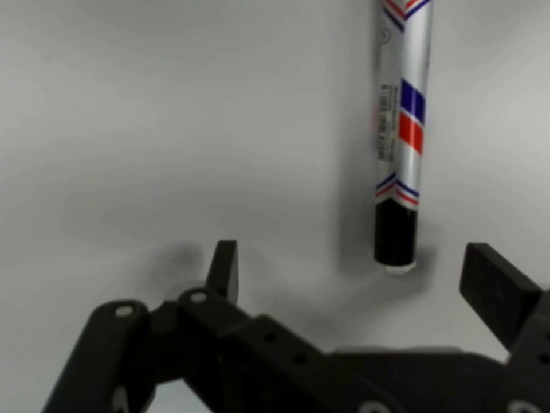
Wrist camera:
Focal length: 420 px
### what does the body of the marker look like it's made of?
it looks like it's made of plastic, though it could be metal.

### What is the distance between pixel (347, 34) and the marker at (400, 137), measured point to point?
It comes to 0.039 metres.

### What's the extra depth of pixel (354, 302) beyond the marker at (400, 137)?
Pixel (354, 302) is 0.039 metres farther back.

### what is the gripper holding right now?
nothing, it's open and empty

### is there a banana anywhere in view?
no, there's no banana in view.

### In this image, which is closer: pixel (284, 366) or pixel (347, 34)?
It's pixel (284, 366).

